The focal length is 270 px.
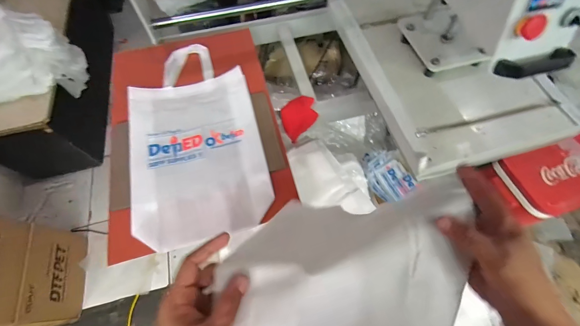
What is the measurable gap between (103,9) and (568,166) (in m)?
2.480

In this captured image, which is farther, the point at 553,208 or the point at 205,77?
the point at 553,208

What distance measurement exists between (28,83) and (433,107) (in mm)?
1582

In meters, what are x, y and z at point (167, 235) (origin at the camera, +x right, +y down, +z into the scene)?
(-0.248, 0.146, 0.539)

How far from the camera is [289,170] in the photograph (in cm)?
59.7

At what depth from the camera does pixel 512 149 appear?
23.57 inches

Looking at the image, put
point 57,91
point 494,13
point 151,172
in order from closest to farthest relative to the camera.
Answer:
1. point 494,13
2. point 151,172
3. point 57,91

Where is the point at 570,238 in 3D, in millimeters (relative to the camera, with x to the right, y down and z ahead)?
(1510, 408, 1430)

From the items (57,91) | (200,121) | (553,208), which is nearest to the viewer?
(200,121)

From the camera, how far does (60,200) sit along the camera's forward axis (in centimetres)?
149.5

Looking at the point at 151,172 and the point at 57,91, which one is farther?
the point at 57,91

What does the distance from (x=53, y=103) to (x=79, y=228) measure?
66.5 centimetres

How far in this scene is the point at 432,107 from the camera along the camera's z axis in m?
0.669

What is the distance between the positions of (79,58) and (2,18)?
11.62 inches

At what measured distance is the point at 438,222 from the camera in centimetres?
29.0

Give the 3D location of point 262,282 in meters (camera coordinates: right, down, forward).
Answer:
(-0.029, 0.124, 0.277)

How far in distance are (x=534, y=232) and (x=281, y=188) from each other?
5.387ft

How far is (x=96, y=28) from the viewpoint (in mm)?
1503

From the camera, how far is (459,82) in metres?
0.709

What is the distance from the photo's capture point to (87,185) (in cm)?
154.6

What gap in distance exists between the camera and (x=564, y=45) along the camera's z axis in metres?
0.486

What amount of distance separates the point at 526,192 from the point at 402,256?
120.4 cm
